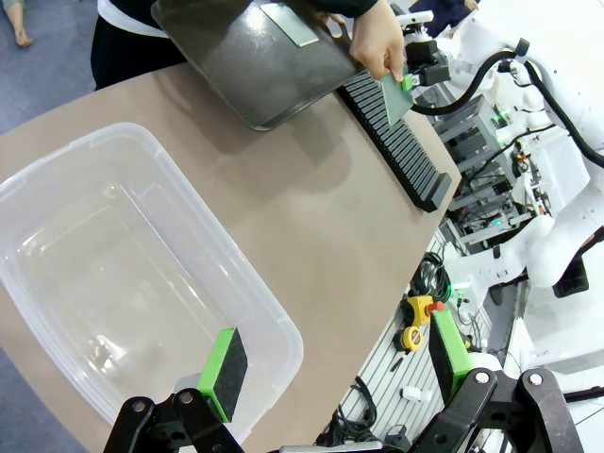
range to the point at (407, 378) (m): 0.80
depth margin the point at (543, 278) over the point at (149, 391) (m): 0.44
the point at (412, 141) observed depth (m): 0.88
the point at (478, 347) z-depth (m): 1.06
